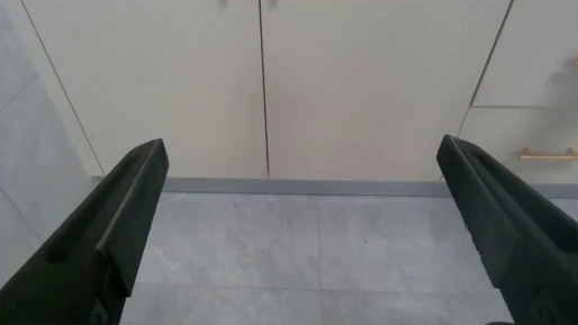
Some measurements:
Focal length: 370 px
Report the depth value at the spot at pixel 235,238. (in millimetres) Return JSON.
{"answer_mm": 866}
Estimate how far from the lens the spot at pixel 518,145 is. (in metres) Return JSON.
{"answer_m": 0.795}
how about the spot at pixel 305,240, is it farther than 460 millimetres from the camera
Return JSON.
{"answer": true}
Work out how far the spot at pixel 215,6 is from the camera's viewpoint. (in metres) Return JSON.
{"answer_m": 0.577}
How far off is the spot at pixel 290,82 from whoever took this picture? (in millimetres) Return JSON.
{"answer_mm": 678}
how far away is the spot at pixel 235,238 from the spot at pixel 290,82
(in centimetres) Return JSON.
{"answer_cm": 40.6}
